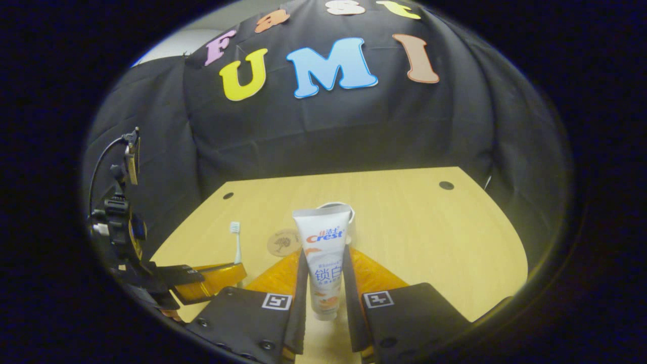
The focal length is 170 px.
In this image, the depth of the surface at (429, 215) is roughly 0.346 m.
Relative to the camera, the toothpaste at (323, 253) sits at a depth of 0.111 m.
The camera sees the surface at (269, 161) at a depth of 0.807 m.
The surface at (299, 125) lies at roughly 0.684 m from the camera.
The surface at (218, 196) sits 0.634 m from the camera.
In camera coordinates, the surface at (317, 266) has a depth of 0.112 m.
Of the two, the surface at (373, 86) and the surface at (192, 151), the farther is the surface at (192, 151).
